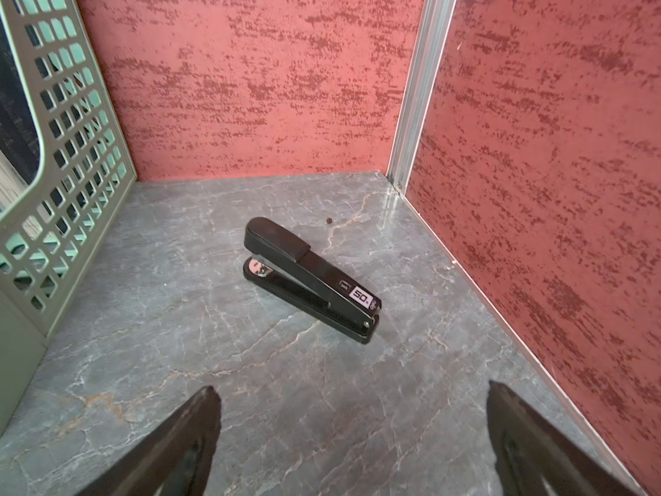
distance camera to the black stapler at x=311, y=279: 255 mm.
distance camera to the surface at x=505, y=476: 82 mm.
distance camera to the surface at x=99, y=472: 184 mm.
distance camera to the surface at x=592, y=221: 245 mm.
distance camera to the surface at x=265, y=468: 189 mm.
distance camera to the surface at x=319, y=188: 452 mm.
